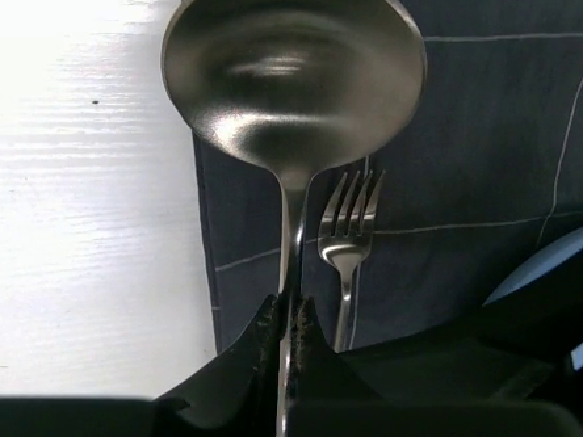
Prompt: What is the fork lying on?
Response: The fork is lying on a cloth.

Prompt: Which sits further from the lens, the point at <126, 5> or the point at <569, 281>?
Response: The point at <126, 5> is further away.

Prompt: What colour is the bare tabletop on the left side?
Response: White

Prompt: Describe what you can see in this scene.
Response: A large metal ladle is held in the black jaws of a gripper, above a dark cloth with thin pale lines. A small metal fork is beside it, and a bare white surface fills the left side. Part of a rounded, light blue object shows at the right edge.

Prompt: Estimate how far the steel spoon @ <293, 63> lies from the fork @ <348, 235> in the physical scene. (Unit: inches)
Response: They're about 4 in apart.

